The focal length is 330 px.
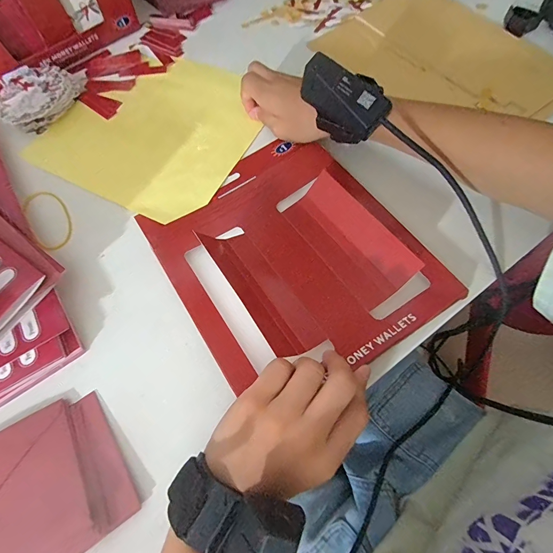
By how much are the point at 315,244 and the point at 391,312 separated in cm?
8.7

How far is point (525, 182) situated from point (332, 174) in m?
0.15

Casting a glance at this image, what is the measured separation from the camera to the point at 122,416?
0.26 metres

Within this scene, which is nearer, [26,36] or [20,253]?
[20,253]

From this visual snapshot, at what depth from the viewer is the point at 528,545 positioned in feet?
0.61

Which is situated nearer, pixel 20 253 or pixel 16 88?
pixel 20 253

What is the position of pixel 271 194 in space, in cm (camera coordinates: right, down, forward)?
(-0.4, -8.2, 33.1)

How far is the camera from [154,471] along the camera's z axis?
9.47 inches

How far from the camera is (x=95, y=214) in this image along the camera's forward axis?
1.087 feet

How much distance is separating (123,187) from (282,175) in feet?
0.54

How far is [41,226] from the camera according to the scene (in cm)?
32.5

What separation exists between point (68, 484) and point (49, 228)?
8.87 inches

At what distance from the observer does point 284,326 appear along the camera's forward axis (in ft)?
0.82

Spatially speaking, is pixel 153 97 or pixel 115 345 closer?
pixel 115 345

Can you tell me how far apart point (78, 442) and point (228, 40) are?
0.48 metres

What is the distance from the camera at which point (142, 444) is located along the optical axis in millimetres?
248

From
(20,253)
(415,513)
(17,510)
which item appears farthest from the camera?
(415,513)

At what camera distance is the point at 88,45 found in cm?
42.2

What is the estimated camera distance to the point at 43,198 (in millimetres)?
337

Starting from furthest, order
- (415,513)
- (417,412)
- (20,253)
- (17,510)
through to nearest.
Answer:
1. (417,412)
2. (415,513)
3. (20,253)
4. (17,510)

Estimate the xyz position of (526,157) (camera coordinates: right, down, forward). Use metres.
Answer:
(0.183, -0.087, 0.245)

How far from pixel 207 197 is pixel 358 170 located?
15.2cm

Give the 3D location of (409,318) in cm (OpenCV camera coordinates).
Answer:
(10.2, 3.2, 25.6)
